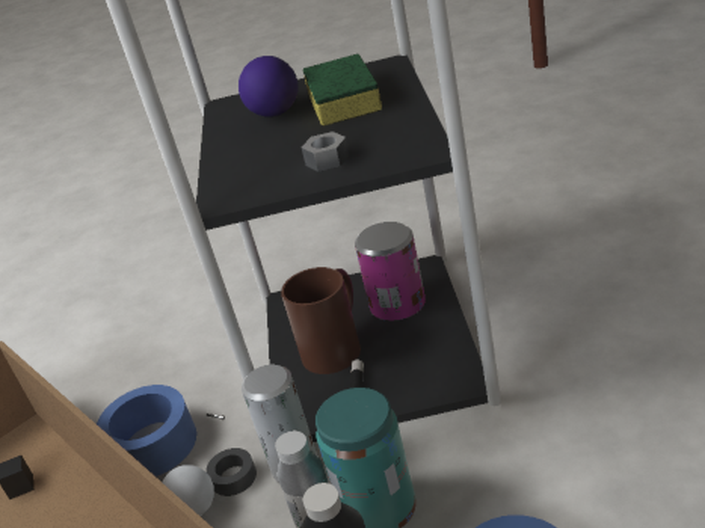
- How far does the block at (15,477) lie from the point of view of this shot (metres)? Reply in plain English.
- It's about 0.967 m away.
- Would the nut at (325,151) be farther from the viewpoint than the surface at (657,210)?
- No
- I want to know how far the surface at (98,492) is from the block at (15,477). Use metres. Reply in plain English.
- The distance is about 0.099 m.
- How far back from the lens is the surface at (230,70) (metres)? Reply in plain English.
- Estimated at 2.053 m.
